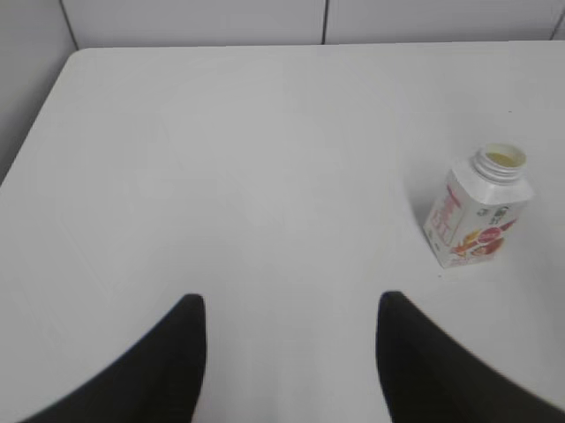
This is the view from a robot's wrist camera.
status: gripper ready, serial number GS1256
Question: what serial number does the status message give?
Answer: the serial number is GS1256.

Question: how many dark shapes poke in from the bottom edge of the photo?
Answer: two of them

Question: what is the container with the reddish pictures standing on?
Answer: it's standing on the white surface.

Question: distance from camera to the bottle at [476, 206], in cm?
Answer: 35.3 cm

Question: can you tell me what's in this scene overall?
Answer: it's a mostly bare white surface with a small pale container on the right that has reddish pictures on it and a round yellowish top. two blurry dark gripper fingers come in from the bottom. there are thin dark lines along the far edge and the left side of the surface.

